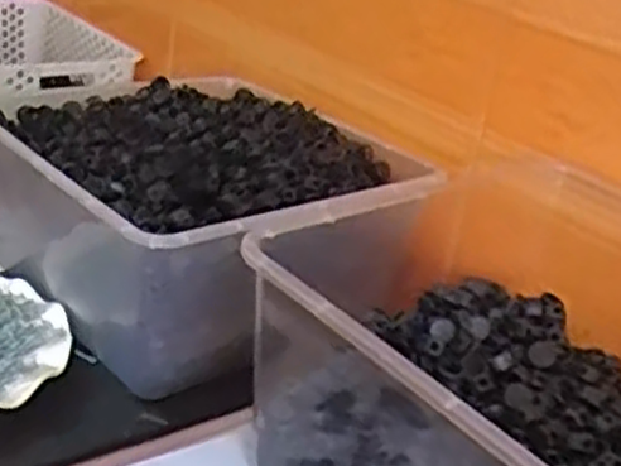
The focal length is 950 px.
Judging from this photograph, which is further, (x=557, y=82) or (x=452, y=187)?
(x=452, y=187)

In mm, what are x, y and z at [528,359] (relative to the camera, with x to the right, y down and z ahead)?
(134, 78, 595)

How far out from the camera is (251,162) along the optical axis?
723 mm

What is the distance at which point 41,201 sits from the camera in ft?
2.670

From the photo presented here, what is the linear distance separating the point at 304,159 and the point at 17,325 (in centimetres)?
24.9

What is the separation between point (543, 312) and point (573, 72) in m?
0.160

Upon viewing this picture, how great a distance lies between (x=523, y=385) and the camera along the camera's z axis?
0.572 m

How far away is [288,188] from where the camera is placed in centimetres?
70.5

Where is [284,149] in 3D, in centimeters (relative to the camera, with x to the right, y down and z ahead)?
(-2.0, -6.5, 74.4)

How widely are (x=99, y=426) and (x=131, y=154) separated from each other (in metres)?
0.236

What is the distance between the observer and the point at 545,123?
2.205ft

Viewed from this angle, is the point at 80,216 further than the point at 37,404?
Yes

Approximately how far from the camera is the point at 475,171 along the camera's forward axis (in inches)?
29.37

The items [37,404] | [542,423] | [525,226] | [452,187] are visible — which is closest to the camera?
[542,423]

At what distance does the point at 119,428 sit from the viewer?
2.054ft

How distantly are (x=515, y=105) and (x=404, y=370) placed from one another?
0.343 metres

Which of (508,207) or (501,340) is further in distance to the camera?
(508,207)

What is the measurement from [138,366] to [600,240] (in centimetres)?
32.8

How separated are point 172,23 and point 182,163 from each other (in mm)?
354

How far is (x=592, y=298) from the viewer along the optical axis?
0.676m

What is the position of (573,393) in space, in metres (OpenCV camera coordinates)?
(0.157, 0.096, 0.578)

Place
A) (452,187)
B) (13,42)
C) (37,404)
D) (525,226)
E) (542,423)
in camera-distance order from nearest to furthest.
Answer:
(542,423) < (37,404) < (525,226) < (452,187) < (13,42)

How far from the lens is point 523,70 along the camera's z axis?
0.673 metres
